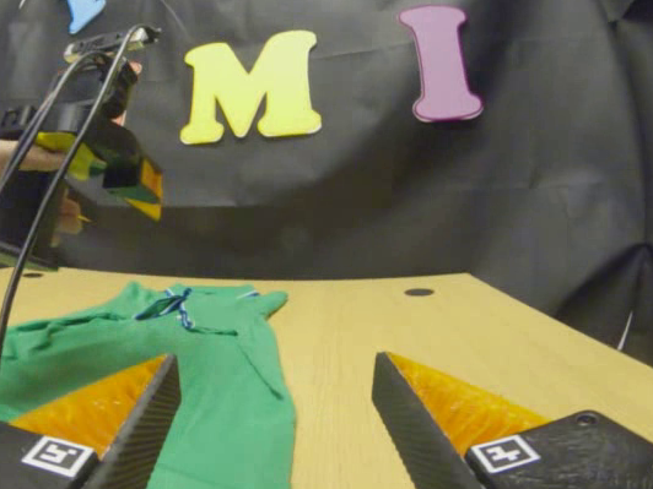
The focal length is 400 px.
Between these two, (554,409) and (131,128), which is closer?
(554,409)

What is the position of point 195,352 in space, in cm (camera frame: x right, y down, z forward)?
(-15.0, 15.1, 43.4)

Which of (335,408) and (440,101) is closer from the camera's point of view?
(335,408)

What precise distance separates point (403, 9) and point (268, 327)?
2.752ft

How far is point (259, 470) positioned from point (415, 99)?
0.81 metres

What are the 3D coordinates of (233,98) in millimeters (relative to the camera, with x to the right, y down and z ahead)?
(-220, -398, 867)

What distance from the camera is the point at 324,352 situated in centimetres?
44.9

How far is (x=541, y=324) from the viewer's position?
463mm

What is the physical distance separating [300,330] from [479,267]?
19.60 inches

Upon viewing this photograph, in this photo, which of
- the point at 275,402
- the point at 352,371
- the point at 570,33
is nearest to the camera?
the point at 275,402

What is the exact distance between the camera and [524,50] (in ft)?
2.31

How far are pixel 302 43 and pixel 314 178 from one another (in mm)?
388

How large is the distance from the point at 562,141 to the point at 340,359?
0.69m

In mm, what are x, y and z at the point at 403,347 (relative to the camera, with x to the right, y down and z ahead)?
(94, 142, 451)

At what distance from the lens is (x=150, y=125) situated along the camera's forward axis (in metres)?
0.89

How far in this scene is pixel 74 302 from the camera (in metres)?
0.60

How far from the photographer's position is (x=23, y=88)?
2.923 feet

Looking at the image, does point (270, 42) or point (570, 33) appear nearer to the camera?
point (570, 33)

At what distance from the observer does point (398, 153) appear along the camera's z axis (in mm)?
819

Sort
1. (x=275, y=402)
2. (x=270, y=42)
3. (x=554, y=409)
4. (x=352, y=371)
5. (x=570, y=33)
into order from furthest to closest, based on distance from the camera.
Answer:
(x=270, y=42) > (x=570, y=33) > (x=352, y=371) > (x=275, y=402) > (x=554, y=409)

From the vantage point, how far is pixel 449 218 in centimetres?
84.0

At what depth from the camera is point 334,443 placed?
10.29 inches

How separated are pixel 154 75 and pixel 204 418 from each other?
98.0 cm
